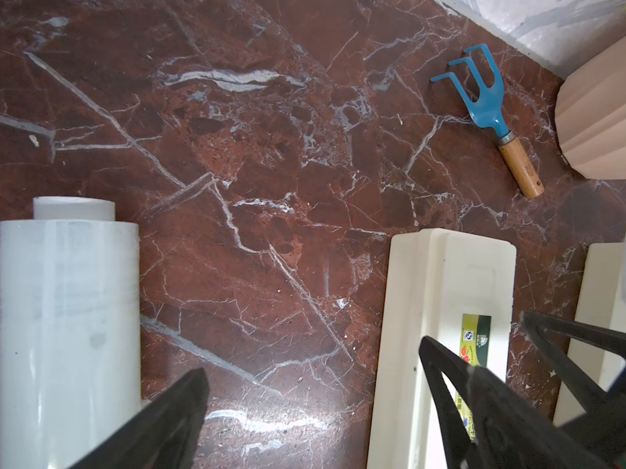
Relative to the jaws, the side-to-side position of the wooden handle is 0.221 m to the right.
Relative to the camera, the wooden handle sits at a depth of 0.327 m.
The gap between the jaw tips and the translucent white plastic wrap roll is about 0.170 m.
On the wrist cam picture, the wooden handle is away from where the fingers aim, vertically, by 0.023 m up.
